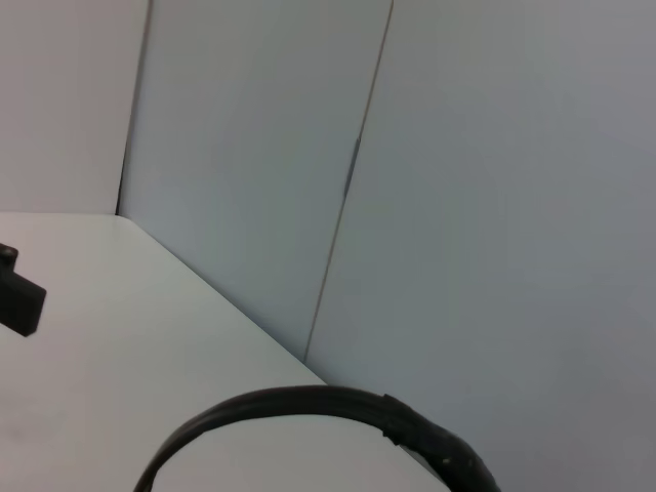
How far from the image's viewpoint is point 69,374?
445 mm

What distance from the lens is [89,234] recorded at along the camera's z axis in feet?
2.35

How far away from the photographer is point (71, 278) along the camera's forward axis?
594 millimetres

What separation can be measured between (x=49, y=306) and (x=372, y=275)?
275 millimetres

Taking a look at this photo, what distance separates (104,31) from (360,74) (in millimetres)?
359

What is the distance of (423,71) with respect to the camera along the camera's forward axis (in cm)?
44.8

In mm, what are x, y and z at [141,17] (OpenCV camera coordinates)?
(-221, -263, 718)

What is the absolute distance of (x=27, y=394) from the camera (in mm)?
412

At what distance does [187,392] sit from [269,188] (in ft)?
0.69

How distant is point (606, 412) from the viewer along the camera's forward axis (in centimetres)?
36.1

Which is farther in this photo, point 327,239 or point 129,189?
point 129,189

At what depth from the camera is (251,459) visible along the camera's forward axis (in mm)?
408

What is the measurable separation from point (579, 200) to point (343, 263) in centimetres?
20.9

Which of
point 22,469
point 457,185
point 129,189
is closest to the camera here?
point 22,469

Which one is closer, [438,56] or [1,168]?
[438,56]

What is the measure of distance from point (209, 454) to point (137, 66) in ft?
1.66

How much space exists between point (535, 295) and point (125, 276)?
411mm

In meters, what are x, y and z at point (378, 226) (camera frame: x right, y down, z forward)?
(0.035, -0.017, 0.488)

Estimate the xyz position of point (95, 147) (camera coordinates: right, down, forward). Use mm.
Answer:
(-285, -120, 747)

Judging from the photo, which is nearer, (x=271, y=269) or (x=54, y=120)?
(x=271, y=269)

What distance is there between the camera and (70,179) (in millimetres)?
745

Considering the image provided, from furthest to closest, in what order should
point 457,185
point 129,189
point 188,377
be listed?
point 129,189
point 188,377
point 457,185

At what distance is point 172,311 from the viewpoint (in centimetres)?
58.2
